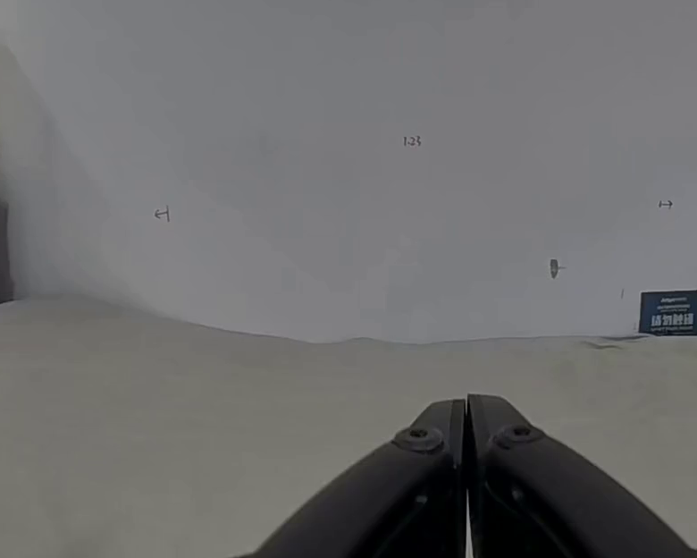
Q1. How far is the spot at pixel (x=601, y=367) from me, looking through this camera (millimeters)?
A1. The camera is separated from the spot at pixel (x=601, y=367) by 911 millimetres.

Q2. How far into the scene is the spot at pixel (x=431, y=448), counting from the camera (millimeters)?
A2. The z-distance from the camera to the spot at pixel (x=431, y=448) is 89 millimetres.

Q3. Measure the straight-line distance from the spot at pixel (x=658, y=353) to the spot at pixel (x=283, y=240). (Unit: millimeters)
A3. Taking depth into account, the spot at pixel (x=658, y=353) and the spot at pixel (x=283, y=240) are 887 millimetres apart.

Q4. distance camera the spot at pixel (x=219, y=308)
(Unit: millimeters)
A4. The distance from the camera to the spot at pixel (x=219, y=308) comes out to 1306 millimetres.

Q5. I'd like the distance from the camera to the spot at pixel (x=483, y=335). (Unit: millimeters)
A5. Relative to the camera, the spot at pixel (x=483, y=335) sits at a depth of 1179 millimetres.

